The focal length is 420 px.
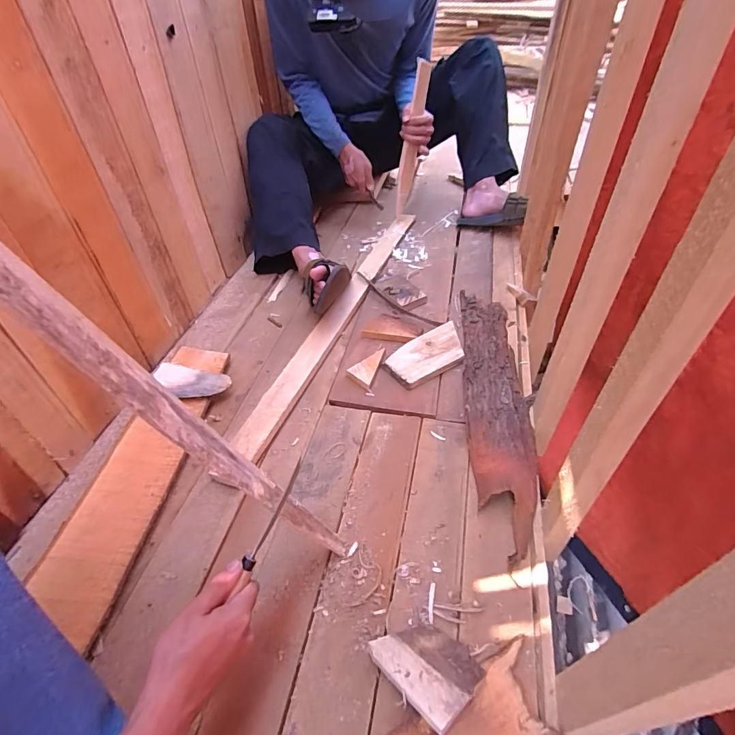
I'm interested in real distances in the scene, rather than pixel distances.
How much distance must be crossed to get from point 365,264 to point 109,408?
66.0 cm

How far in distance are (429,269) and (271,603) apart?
2.679 feet

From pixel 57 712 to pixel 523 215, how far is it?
1237 mm

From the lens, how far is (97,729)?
0.328 metres

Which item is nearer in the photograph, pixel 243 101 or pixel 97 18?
pixel 97 18

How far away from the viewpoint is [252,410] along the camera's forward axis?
2.443 feet

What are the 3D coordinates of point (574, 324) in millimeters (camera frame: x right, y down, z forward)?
(288, -59, 585)

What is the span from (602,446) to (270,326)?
70.3 centimetres

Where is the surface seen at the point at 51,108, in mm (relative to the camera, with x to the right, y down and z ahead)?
(-448, -367, 596)

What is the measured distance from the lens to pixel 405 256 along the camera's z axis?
3.675ft

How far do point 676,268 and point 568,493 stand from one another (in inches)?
11.09

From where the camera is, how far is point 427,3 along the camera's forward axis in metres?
1.063

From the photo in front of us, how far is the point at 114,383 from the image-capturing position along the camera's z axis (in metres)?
0.319

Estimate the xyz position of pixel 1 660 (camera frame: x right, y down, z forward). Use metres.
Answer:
(-0.246, 0.197, 0.283)

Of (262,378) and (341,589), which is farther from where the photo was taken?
(262,378)

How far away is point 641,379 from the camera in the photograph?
35.5 cm

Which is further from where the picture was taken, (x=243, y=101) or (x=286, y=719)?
(x=243, y=101)

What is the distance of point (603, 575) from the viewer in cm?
93.8

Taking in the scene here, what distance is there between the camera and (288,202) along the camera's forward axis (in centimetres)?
107.7

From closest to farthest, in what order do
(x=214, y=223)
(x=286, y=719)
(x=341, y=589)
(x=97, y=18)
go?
(x=286, y=719)
(x=341, y=589)
(x=97, y=18)
(x=214, y=223)

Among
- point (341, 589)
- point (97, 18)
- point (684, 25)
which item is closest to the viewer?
point (684, 25)

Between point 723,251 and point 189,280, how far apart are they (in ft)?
2.992

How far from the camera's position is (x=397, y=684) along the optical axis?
0.451 metres
